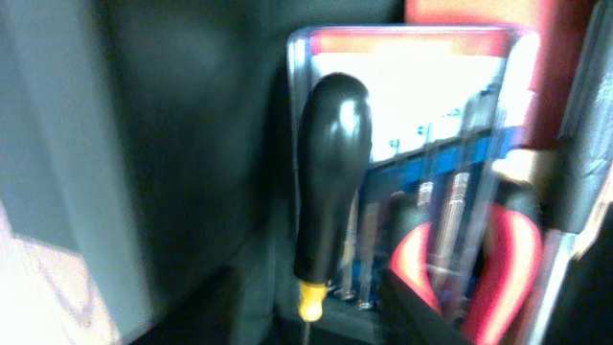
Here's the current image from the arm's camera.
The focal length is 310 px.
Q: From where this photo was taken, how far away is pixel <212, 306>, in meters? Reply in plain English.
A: In camera coordinates, pixel <212, 306> has a depth of 0.070 meters.
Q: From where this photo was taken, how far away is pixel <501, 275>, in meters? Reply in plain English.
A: In camera coordinates, pixel <501, 275> has a depth of 0.113 meters.
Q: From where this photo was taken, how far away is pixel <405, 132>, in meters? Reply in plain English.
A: In camera coordinates, pixel <405, 132> has a depth of 0.112 meters.
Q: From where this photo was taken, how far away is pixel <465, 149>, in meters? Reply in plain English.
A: In camera coordinates, pixel <465, 149> has a depth of 0.107 meters.
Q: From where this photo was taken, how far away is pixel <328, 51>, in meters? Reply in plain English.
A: In camera coordinates, pixel <328, 51> has a depth of 0.111 meters.
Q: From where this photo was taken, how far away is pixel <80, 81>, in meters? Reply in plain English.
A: In camera coordinates, pixel <80, 81> has a depth of 0.181 meters.
